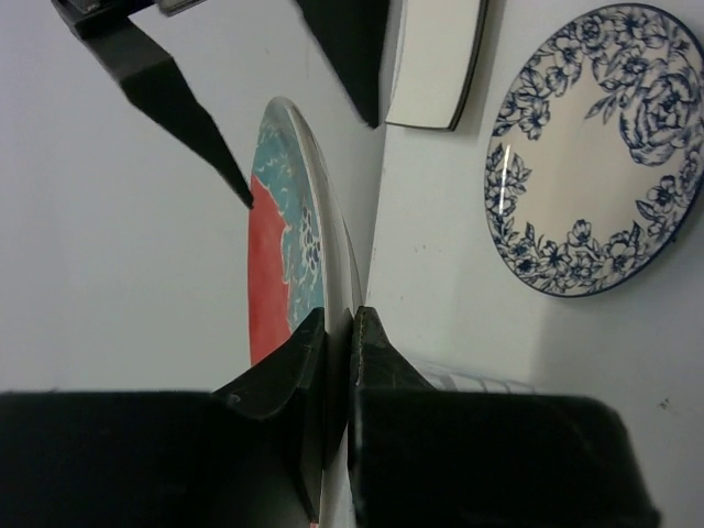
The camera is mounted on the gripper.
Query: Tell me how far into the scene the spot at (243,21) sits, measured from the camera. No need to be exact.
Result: Approx. 70 centimetres
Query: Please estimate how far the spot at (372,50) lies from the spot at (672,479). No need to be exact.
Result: Approx. 31 centimetres
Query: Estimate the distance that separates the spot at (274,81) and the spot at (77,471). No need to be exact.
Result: Approx. 80 centimetres
